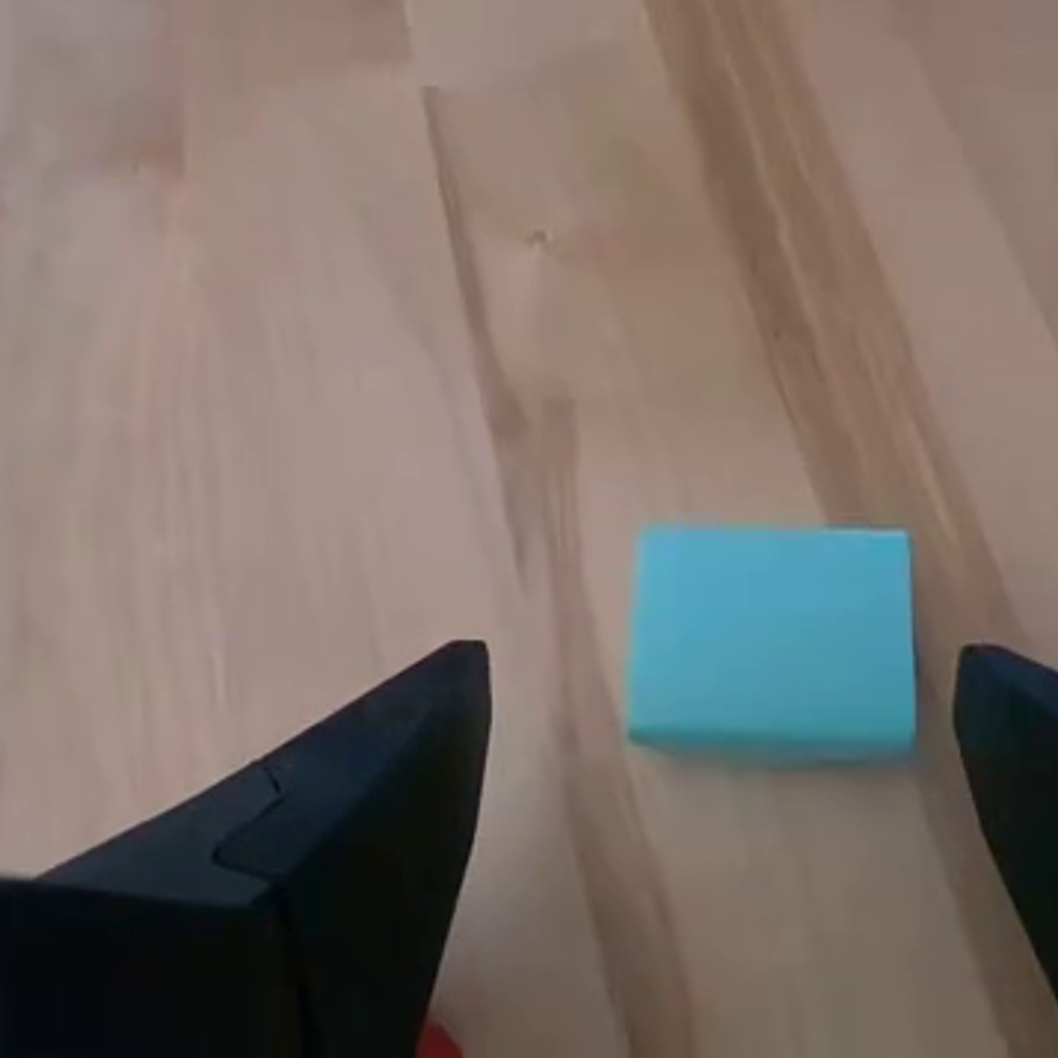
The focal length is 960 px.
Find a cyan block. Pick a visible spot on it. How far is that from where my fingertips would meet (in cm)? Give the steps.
Where the fingertips would meet: at (725, 703), depth ≈ 11.0 cm
Cyan block: at (774, 635), depth ≈ 12.3 cm
Forward = object depth − fingertip depth = 12.3 − 11.0 = 1.3 cm
Right of the fingertips ≈ 0.8 cm
Down from the fingertips ≈ -0.6 cm
Distance = √(forward² + right² + down²) = √(1.3² + 0.8² + (-0.6)²) = 1.6 cm
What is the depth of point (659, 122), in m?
0.180
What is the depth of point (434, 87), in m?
0.187
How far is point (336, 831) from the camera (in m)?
0.066
